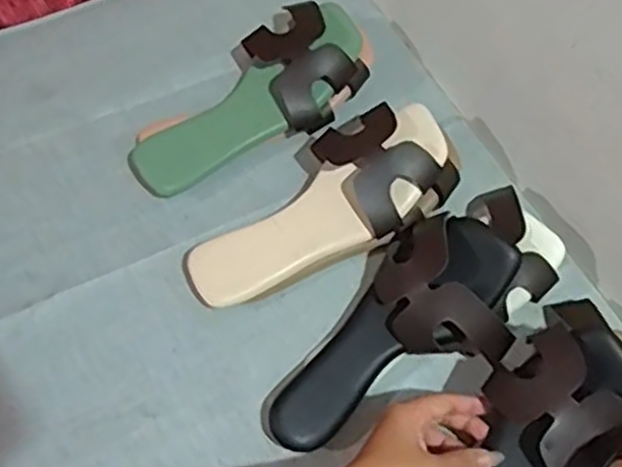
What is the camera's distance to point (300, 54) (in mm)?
666

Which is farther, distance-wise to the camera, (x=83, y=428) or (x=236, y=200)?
(x=236, y=200)

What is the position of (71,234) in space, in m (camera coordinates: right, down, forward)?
(-0.204, 0.000, 0.635)

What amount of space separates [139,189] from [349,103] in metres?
0.209

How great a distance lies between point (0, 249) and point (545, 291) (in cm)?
45.2

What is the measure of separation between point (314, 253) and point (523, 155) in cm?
21.6

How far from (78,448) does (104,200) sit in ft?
0.685

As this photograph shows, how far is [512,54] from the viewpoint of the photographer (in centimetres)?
63.0

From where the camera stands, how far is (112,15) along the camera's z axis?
0.735 meters

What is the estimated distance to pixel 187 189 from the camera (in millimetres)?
656

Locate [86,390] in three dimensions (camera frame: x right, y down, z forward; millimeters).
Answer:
(-172, 120, 578)

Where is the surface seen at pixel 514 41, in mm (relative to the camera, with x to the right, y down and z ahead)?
(174, -165, 622)

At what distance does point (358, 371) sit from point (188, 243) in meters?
0.182

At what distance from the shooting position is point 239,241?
0.613m

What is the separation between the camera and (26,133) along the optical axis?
2.199 feet

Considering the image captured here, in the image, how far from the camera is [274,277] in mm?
607

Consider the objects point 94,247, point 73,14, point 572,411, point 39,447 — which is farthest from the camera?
point 73,14

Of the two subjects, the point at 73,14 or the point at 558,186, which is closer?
the point at 558,186

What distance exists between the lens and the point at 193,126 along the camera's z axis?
0.662 m

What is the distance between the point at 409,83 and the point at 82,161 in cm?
31.6

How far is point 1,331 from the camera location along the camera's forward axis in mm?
589

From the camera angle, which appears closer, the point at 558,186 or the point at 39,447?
the point at 39,447

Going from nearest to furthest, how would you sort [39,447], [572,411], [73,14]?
[572,411] → [39,447] → [73,14]
